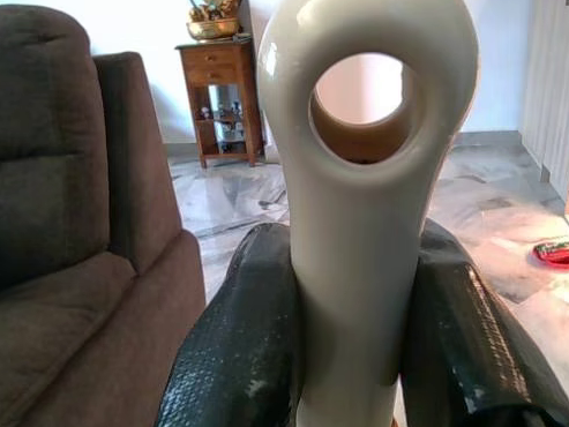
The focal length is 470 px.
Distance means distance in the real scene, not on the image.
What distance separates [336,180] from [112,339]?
82.1cm

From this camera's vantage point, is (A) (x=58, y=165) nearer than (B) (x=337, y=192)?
No

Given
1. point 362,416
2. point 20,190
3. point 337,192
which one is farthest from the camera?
point 20,190

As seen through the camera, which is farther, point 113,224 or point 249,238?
point 113,224

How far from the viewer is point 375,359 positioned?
79mm

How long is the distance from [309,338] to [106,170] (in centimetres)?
85.3

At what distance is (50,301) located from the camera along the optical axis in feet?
2.48

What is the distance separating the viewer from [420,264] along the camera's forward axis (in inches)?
3.07

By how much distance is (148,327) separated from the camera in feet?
2.91

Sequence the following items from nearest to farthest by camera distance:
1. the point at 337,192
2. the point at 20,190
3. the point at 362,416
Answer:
the point at 337,192 → the point at 362,416 → the point at 20,190

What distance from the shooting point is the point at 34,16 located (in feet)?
2.65

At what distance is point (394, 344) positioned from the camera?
7.9 cm

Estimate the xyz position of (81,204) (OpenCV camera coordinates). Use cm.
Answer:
(-34.7, -1.5, 82.1)

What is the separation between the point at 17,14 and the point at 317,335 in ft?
3.04

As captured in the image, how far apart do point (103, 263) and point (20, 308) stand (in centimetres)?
14.4

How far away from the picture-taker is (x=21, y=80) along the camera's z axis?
31.26 inches

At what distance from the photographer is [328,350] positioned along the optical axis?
0.253 ft

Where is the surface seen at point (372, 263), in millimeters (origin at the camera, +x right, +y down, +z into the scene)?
(13, 7, 68)

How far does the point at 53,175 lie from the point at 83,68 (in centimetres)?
19.1

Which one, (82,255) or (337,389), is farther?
(82,255)

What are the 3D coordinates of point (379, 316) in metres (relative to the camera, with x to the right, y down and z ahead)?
(0.015, 0.016, 0.073)

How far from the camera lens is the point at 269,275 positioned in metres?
0.07

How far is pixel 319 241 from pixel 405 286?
0.65 inches
